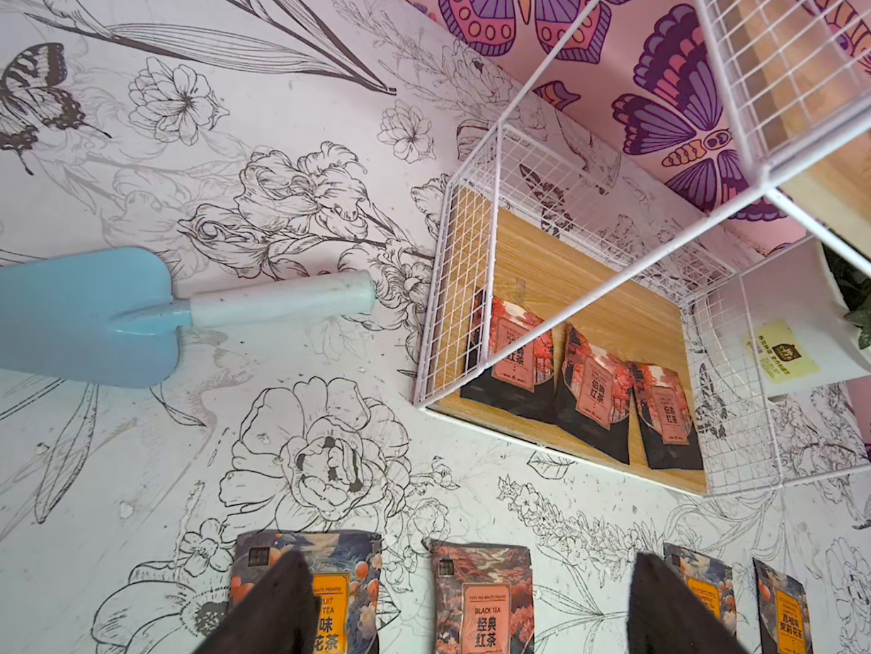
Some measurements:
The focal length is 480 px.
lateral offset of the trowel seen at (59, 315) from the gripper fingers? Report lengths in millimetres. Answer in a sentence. The left/right gap between the gripper fingers and the trowel measures 200 mm to the left.
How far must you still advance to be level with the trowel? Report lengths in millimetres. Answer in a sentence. Only counting the approach direction, the trowel is forward of the fingertip plane by 141 mm.
